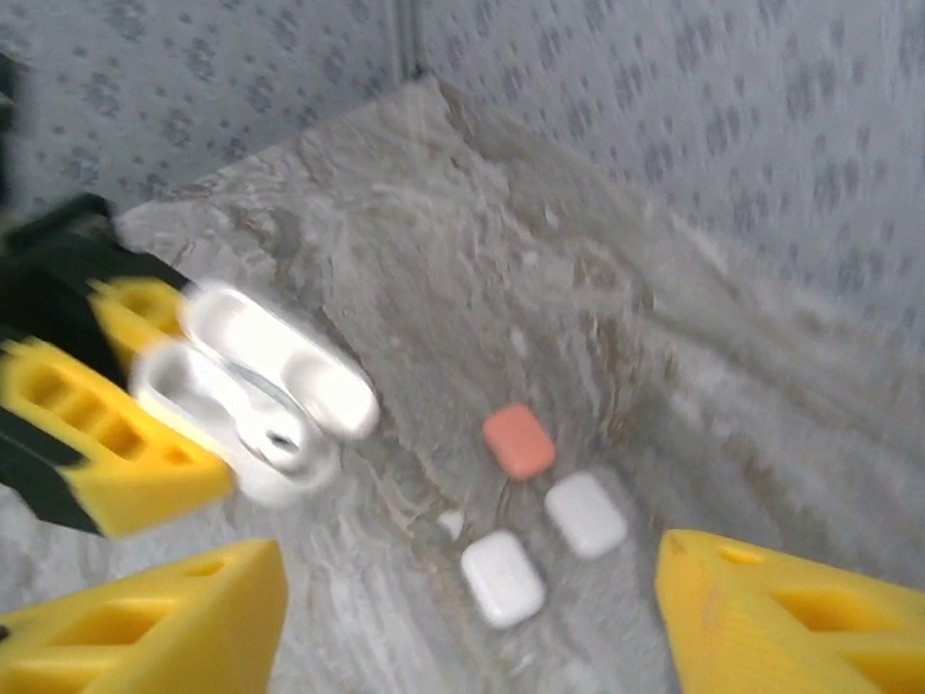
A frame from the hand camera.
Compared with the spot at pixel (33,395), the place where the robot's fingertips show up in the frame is lower.
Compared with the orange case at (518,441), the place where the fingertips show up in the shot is lower.
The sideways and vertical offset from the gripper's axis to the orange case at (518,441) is 0.042 m to the right and 0.182 m down.
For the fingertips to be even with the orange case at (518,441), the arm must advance 0.297 m.
